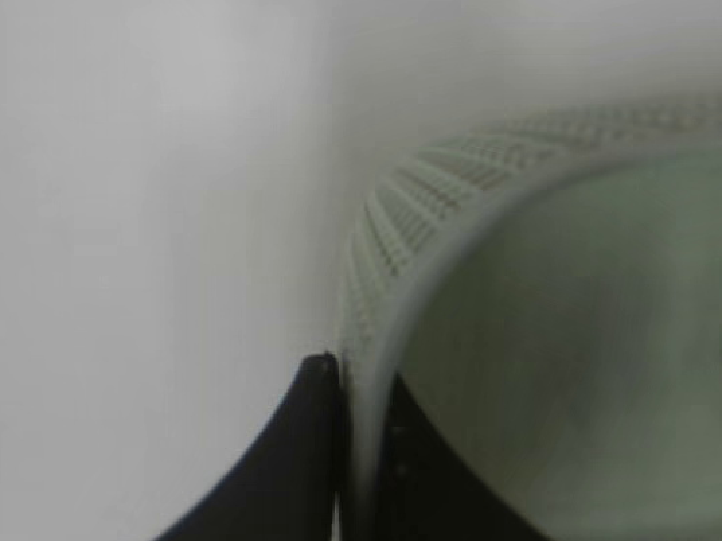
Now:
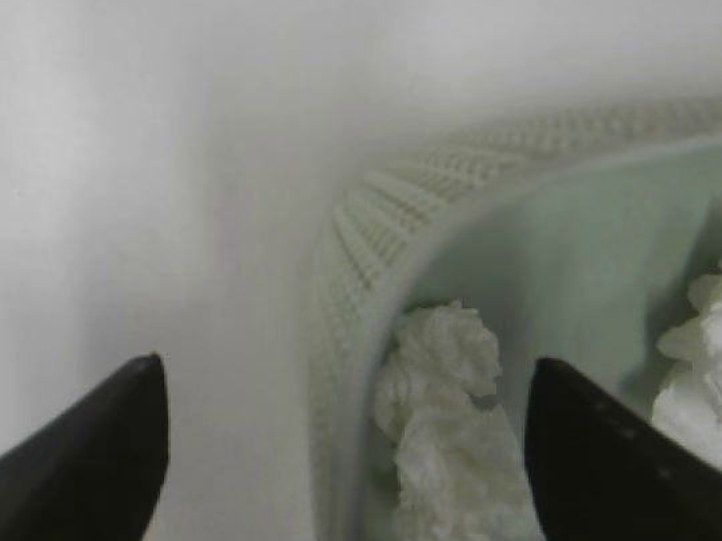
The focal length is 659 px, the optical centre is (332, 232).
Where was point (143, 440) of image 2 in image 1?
on the gripper
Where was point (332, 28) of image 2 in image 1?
out of view
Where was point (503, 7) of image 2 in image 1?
out of view
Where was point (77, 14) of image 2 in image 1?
out of view
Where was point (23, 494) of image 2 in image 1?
on the gripper
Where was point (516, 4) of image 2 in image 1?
out of view
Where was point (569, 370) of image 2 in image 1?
on the gripper
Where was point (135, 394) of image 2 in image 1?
on the gripper
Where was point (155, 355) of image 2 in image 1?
on the gripper
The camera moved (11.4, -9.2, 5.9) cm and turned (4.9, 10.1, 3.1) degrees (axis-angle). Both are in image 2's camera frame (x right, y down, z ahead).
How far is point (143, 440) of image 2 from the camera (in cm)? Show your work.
Match in image 1: it moves with the camera, so can't triangulate
Depth: about 10.6 cm
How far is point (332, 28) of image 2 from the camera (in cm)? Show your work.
Match in image 1: out of view, so can't triangulate
Depth: about 15.5 cm
